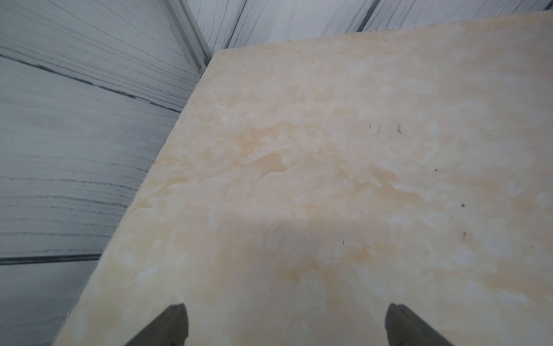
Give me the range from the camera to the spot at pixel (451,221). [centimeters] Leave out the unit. 16.0
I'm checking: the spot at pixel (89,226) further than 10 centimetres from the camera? yes
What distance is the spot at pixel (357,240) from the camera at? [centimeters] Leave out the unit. 16.6
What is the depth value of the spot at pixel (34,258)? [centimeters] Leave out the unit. 21.1
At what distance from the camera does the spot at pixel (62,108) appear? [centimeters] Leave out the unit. 24.5
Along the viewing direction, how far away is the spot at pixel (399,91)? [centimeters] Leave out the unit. 24.4
